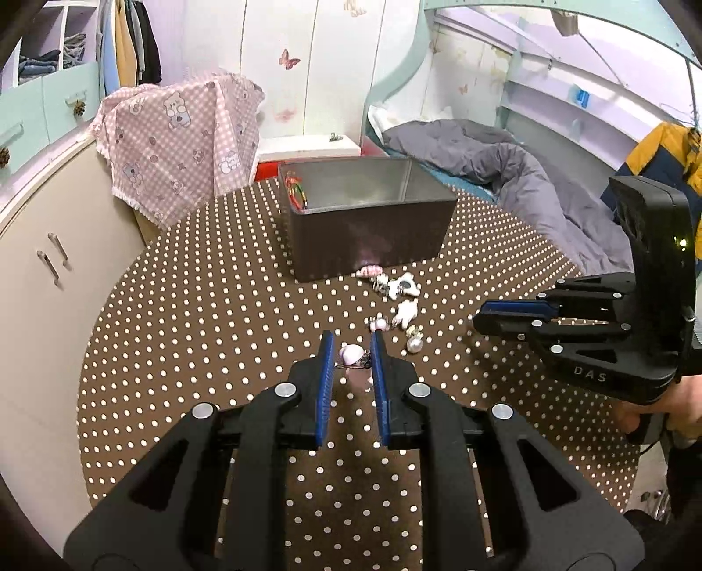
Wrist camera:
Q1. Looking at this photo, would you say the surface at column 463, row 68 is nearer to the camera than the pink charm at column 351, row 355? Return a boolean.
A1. false

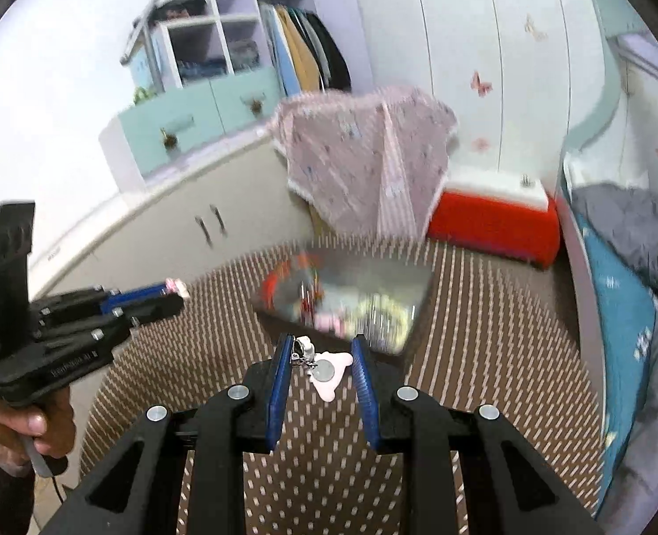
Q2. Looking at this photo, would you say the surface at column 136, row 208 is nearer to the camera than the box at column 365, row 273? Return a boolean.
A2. false

